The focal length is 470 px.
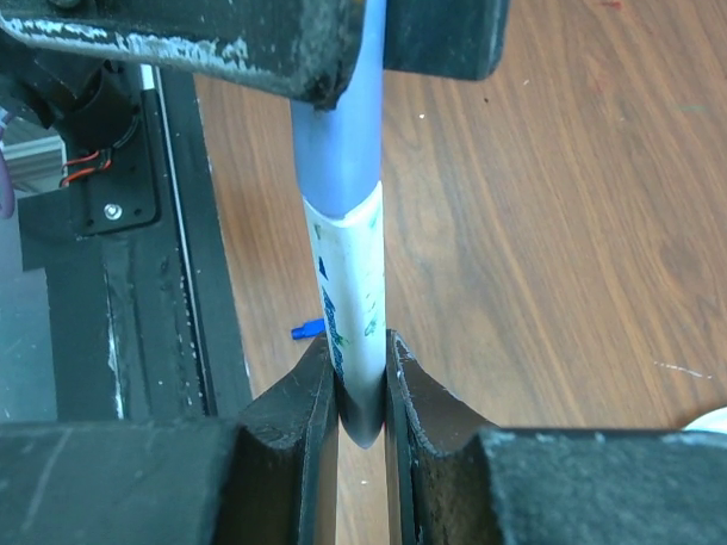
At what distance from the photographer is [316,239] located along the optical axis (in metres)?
0.083

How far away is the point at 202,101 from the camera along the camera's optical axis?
43.2cm

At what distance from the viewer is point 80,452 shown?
0.033 meters

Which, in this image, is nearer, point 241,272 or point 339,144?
point 339,144

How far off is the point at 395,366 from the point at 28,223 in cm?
41.5

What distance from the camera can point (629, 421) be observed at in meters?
0.355

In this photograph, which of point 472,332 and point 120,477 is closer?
point 120,477

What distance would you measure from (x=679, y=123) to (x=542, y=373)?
0.870ft

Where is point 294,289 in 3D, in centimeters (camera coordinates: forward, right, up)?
(38.6, -5.6, -1.4)

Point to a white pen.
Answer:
(355, 307)

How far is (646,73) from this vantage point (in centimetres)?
43.4

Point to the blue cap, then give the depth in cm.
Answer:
(337,156), 6.8 cm

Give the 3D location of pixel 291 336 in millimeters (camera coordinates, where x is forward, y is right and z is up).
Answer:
(375, -58, -52)

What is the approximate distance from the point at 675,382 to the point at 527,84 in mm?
285

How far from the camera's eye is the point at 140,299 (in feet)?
1.251

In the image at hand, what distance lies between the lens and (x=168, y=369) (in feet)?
1.207

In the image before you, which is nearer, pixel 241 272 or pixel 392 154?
pixel 241 272

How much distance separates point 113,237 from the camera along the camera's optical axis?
0.393 m
